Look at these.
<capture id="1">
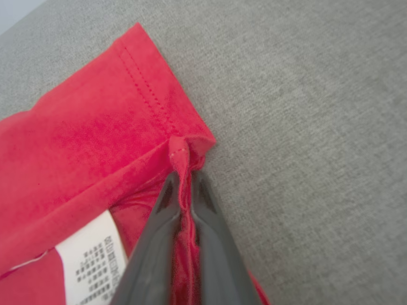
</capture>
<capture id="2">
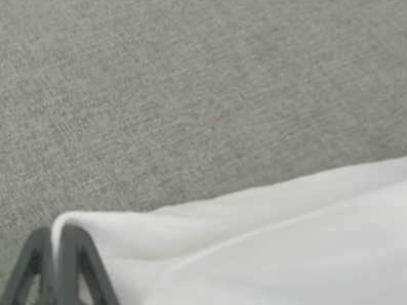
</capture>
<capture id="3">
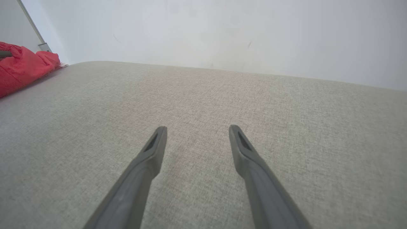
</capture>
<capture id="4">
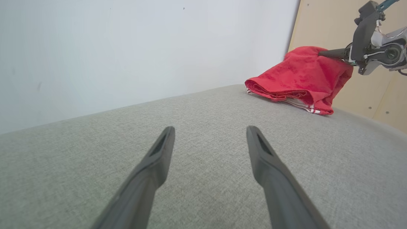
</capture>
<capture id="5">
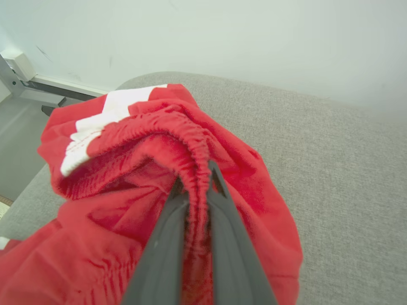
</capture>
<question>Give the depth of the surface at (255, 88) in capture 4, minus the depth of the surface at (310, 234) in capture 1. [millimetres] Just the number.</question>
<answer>356</answer>
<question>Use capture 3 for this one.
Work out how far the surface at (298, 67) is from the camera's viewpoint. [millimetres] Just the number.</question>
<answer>411</answer>
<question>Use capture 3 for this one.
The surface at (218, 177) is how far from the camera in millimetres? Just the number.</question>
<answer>110</answer>
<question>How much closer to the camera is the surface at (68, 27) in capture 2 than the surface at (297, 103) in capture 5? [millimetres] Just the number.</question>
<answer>63</answer>
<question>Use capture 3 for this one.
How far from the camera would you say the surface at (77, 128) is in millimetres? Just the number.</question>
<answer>164</answer>
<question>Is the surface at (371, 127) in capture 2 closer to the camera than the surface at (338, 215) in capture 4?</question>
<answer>no</answer>
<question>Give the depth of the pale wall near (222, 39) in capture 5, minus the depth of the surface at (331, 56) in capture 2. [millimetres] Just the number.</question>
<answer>197</answer>
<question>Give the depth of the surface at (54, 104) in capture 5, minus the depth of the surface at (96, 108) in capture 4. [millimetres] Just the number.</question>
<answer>214</answer>
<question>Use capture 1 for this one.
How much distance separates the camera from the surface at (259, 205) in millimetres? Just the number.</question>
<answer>88</answer>
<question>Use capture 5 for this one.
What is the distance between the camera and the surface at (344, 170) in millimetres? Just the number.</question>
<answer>170</answer>
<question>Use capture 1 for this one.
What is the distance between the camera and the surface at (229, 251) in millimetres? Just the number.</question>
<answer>64</answer>
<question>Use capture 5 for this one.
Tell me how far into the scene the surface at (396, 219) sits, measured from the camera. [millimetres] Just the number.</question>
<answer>147</answer>
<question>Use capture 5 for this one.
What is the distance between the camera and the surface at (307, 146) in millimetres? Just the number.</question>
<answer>184</answer>
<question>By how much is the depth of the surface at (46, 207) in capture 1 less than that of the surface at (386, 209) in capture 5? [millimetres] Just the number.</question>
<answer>60</answer>
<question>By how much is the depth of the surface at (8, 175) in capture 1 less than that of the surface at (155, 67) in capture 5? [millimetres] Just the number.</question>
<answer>397</answer>
